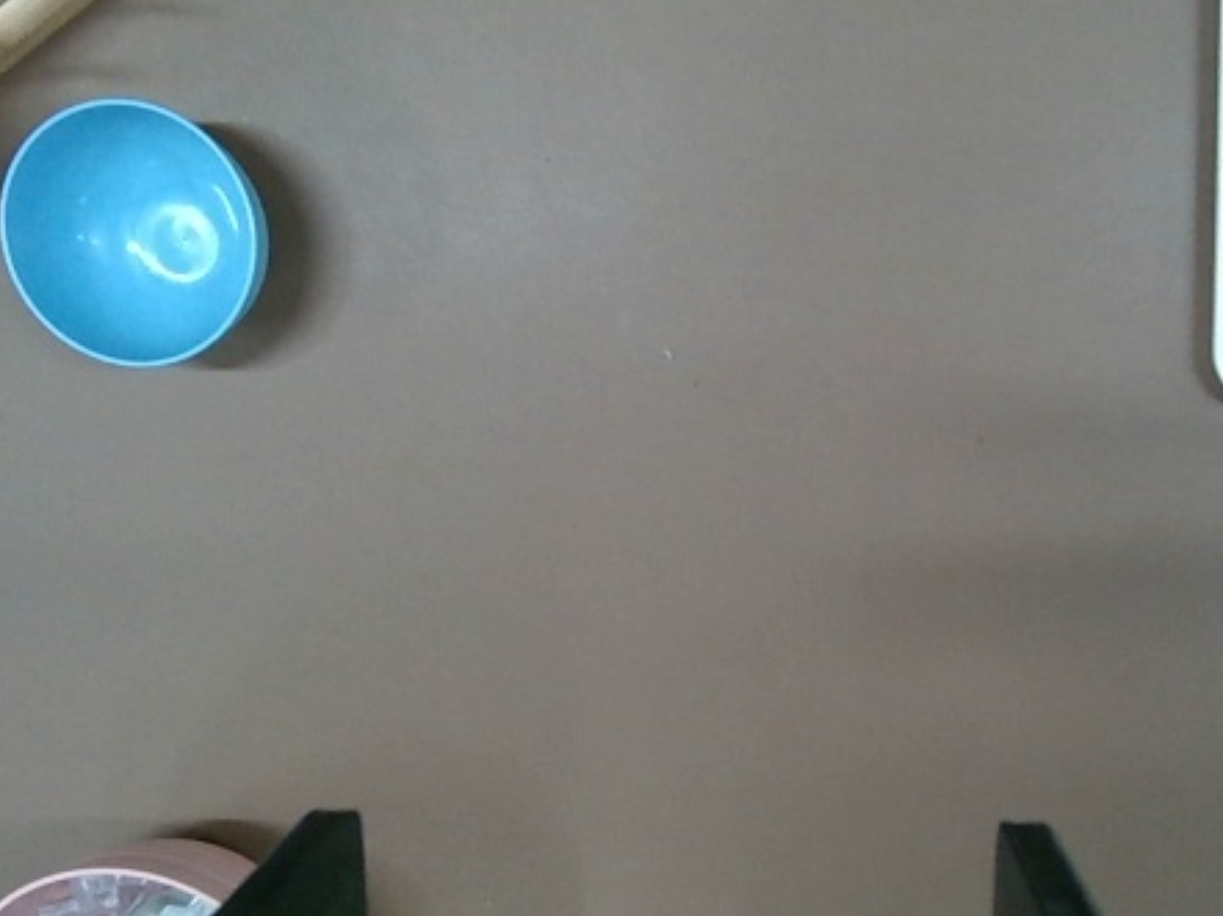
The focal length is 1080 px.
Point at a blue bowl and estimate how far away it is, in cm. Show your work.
Position in the image: (128, 220)
Edges: (41, 321), (217, 144)
Span in pixels = sqrt((217 - 41)**2 + (321 - 144)**2) = 250 px
Real span ~ 13.4 cm
Depth = focal length * real span / span in pixels = 1080 * 13.4 / 250 = 57.9 cm
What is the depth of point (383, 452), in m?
0.622
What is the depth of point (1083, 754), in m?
0.645
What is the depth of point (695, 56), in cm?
58.2
